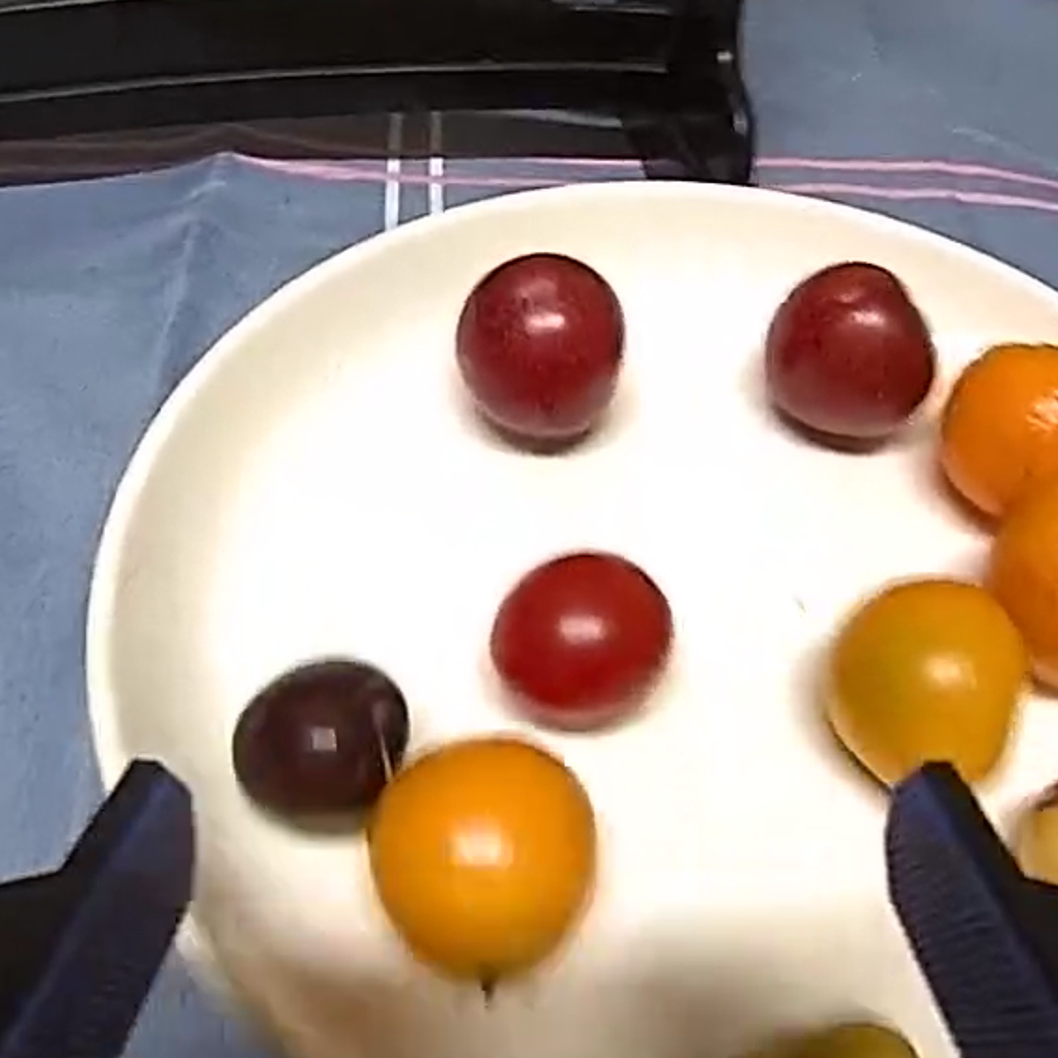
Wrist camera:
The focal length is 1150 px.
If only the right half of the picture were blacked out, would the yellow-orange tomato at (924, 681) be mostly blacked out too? Yes.
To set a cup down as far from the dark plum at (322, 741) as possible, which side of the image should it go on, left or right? Right.
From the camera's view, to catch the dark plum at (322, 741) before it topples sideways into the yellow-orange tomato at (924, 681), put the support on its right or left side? Right.
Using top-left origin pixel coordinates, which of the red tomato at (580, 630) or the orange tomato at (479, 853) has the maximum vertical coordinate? The orange tomato.
